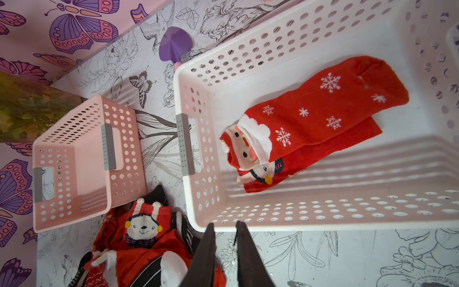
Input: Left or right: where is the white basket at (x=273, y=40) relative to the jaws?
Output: right
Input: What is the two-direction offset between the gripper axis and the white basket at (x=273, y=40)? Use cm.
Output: 5.9 right, 10.3 up
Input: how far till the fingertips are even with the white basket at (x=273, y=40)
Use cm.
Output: 17.5
